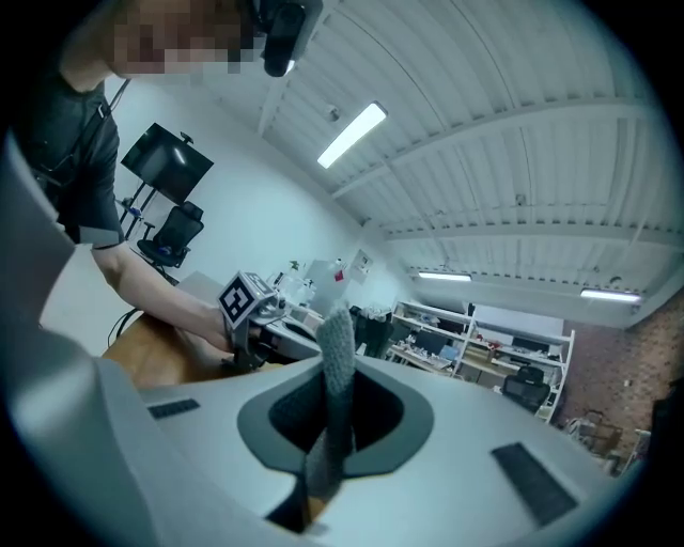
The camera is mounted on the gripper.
Query: For this image, is the surface at [314, 220] less than 21 feet away from the camera?
Result: Yes
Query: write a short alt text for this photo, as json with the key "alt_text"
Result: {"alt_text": "fisheye view of a person in a dark short-sleeved top reaching out in a bright workshop-like office"}
Query: I want to know how far the surface at [244, 302] is from the camera. Answer in a sentence.
Result: The camera depth at the surface at [244, 302] is 0.7 feet.
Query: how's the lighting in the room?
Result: it's fairly bright with a cool tint, lit by long ceiling lights.
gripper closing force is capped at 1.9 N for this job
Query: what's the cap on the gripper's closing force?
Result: 1.9 N
Query: Is the surface at [382, 256] nearer to the camera than the point located at [337, 390], or the other way round? Answer in a sentence.
Result: Of the point located at [337, 390] and the surface at [382, 256], the lower depth value goes to the point located at [337, 390].
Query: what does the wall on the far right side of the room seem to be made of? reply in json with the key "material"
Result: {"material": "brick"}
